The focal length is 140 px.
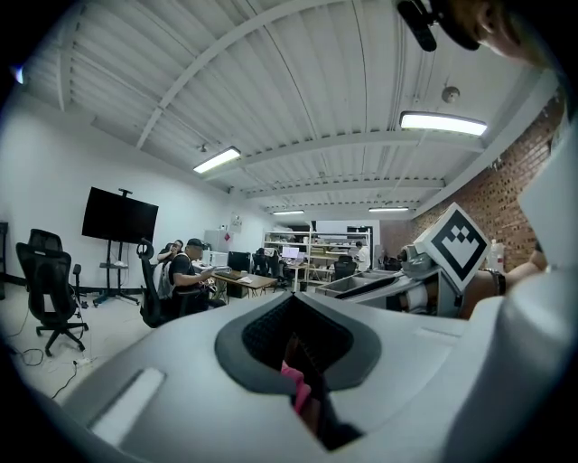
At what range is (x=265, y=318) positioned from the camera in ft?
0.239

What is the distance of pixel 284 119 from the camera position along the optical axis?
1.832 m

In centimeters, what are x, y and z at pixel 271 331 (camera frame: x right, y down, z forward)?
(-1.3, 7.1, 7.6)

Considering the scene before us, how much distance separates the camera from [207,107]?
1.499m

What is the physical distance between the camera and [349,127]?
6.078 ft

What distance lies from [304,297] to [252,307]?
0.039 metres

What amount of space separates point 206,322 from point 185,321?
1.2 cm

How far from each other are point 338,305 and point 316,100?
89.11 inches

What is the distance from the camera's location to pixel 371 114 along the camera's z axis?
156.1cm

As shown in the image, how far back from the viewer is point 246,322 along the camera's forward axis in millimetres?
62

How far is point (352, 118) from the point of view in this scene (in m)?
1.677

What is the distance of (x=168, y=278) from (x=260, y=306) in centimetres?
153.5

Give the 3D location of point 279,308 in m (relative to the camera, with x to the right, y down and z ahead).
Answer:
(-0.009, 0.060, 0.087)

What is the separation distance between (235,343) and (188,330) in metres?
0.026

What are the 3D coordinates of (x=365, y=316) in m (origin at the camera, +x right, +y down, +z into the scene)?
(0.041, 0.052, 0.062)

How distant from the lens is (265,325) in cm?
7.2

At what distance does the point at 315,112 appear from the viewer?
5.501 feet
